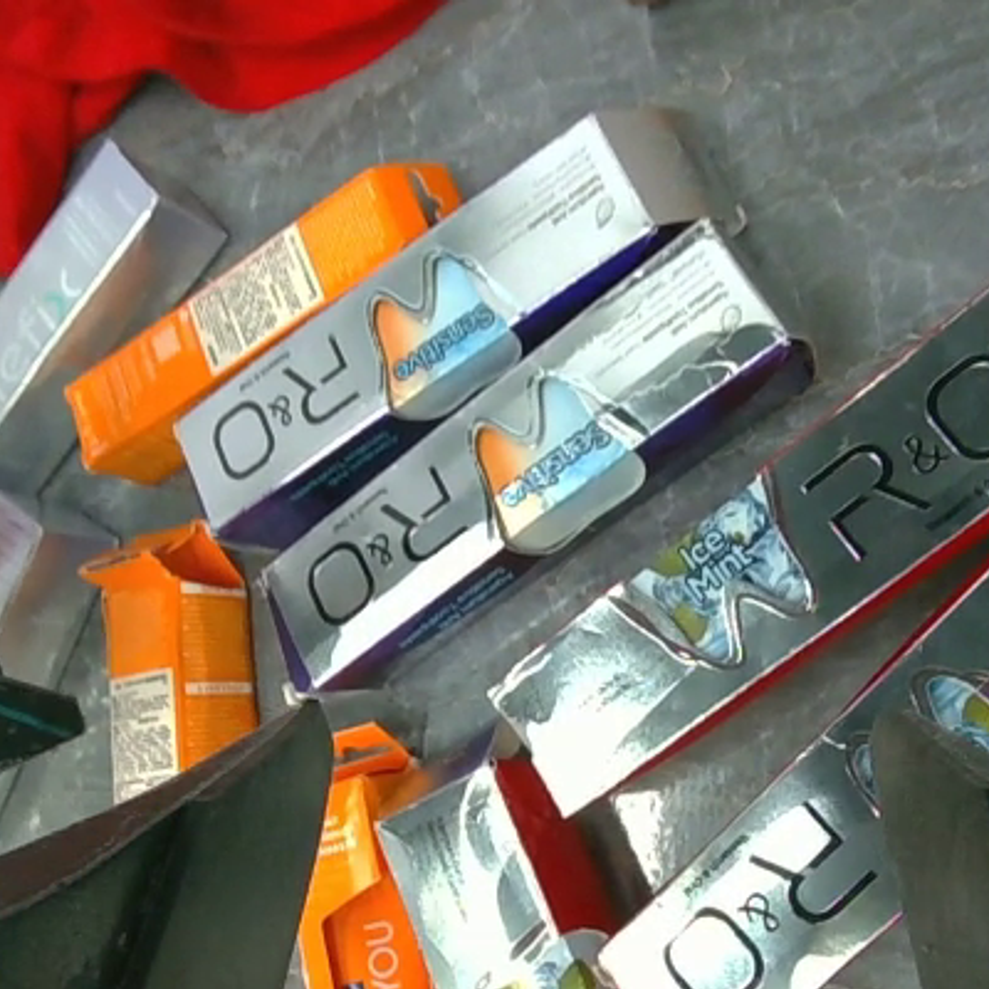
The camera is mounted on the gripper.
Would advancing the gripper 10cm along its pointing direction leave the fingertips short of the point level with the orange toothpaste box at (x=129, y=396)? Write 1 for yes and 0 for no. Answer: 1
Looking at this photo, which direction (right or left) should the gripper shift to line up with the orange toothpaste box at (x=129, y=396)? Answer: left
